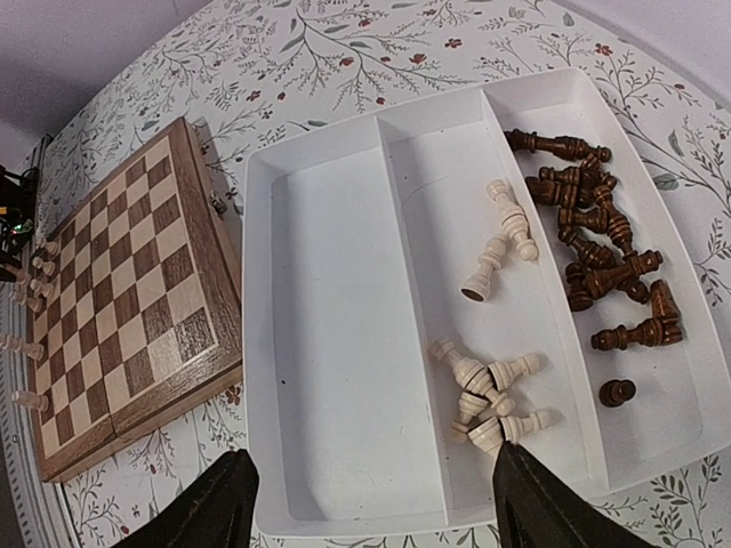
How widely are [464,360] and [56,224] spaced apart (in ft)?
1.785

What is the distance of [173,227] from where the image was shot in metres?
0.294

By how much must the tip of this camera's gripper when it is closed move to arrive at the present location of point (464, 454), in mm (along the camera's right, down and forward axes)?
(52, 49, 100)

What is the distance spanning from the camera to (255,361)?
0.226m

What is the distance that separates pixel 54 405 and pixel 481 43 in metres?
0.527

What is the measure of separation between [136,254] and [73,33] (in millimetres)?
580

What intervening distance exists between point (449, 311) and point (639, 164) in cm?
15.2

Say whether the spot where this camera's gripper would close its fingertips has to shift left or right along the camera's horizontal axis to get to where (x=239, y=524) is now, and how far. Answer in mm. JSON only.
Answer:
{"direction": "left", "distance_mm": 35}

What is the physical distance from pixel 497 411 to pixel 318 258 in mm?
155

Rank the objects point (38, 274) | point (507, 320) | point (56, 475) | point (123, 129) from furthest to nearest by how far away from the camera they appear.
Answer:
point (123, 129), point (38, 274), point (56, 475), point (507, 320)

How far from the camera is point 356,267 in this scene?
25.8cm

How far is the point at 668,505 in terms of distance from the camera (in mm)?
147

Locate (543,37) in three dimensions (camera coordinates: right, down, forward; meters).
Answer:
(0.168, -0.224, 0.300)

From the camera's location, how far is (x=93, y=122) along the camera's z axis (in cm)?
50.7

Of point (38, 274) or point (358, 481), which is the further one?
point (38, 274)

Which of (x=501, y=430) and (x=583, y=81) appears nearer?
(x=501, y=430)

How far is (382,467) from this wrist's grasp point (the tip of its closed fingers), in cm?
12.6

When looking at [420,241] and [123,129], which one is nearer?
[420,241]

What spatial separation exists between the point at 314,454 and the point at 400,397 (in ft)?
0.209

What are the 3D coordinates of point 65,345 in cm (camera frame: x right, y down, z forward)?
(-28.5, 7.0, 28.7)

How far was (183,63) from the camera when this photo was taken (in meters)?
0.471

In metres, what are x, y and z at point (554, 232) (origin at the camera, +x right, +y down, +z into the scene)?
(0.119, -0.025, 0.228)

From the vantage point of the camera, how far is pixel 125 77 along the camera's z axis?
54.0 centimetres

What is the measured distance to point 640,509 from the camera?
0.499ft

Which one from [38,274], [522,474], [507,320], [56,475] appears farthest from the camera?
[38,274]

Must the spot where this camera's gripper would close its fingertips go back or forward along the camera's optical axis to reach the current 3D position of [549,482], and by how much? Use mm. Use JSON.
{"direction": "back", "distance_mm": 24}

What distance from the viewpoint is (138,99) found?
47.2 cm
